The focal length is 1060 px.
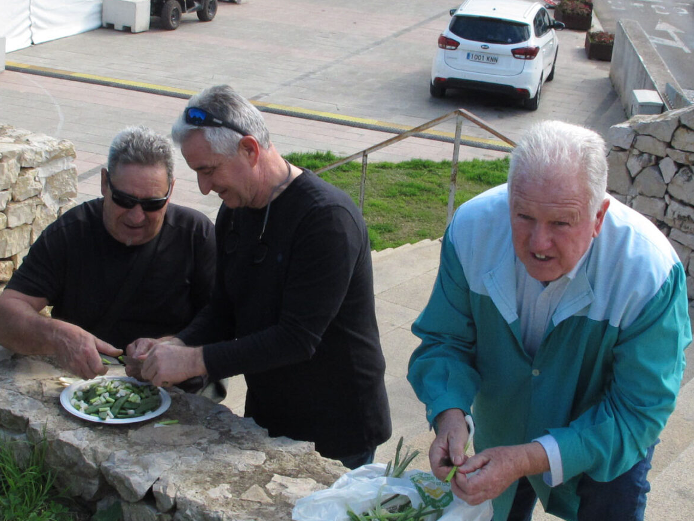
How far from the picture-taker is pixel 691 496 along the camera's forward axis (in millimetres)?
4692

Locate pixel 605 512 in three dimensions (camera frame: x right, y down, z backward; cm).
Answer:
(73, 72, -302)

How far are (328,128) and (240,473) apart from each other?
36.5 feet

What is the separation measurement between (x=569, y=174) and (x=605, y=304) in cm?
41

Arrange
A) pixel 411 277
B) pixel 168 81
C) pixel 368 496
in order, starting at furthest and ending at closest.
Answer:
pixel 168 81
pixel 411 277
pixel 368 496

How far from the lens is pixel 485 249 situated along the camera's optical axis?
2931mm

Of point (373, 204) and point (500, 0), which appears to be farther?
point (500, 0)

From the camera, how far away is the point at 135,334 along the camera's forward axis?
12.7 ft

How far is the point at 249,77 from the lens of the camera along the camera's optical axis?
1683 cm

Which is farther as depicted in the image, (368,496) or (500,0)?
(500,0)

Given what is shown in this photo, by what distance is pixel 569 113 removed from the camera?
16.2 meters

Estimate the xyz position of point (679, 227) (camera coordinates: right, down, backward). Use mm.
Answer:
(2770, -271, -9022)

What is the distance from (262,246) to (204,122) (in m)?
0.43

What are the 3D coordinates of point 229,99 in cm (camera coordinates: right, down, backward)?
(-35, -47, -317)

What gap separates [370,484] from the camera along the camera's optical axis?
2970 millimetres

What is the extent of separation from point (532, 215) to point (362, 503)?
918mm

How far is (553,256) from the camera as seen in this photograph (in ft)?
8.71

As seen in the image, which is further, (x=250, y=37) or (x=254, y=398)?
(x=250, y=37)

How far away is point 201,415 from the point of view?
11.7 feet

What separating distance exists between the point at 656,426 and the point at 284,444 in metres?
1.20

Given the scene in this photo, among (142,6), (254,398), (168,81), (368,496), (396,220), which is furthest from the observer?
(142,6)

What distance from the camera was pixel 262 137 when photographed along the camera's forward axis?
3.21 m

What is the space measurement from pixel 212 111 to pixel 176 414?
1.07 metres
